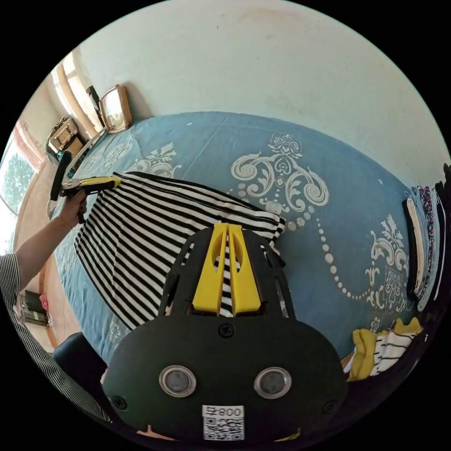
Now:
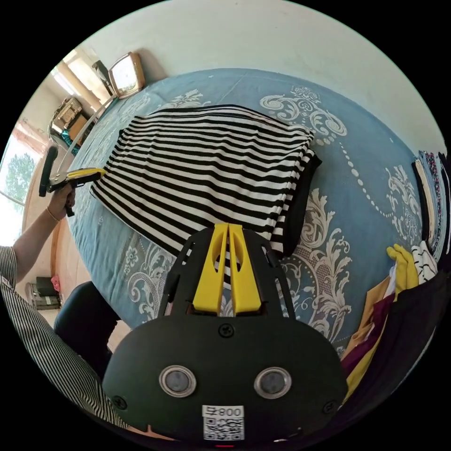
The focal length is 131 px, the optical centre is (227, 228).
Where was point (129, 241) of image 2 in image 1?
[111, 317]
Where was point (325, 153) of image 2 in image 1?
[295, 242]
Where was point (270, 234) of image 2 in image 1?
hidden
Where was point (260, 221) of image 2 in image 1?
hidden
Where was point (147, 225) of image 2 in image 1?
[123, 312]
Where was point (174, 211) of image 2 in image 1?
[143, 307]
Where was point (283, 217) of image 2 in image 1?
hidden
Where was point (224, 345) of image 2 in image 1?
on the gripper
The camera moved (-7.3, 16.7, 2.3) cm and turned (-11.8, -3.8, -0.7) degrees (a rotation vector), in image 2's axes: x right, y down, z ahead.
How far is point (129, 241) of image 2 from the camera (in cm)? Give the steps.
Same point in image 1: (111, 317)
Lens distortion: too large to triangulate
Depth ≈ 28.6 cm
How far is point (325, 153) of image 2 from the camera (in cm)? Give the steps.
Same point in image 1: (295, 242)
Lens distortion: too large to triangulate
Depth ≈ 24.4 cm
